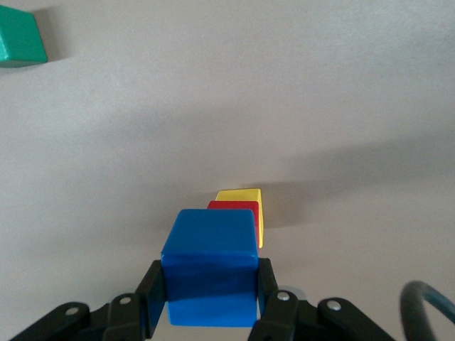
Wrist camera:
Q: Find the depth of the yellow block at x=242, y=195. [millimeters] Answer in JSON.
A: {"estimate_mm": 309}
Q: Tell me the distance from the viewpoint to the blue block at x=211, y=266. [millimeters] Answer in JSON.
A: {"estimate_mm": 141}
Q: width of the blue block at x=211, y=266? [millimeters] Answer in JSON.
A: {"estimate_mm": 49}
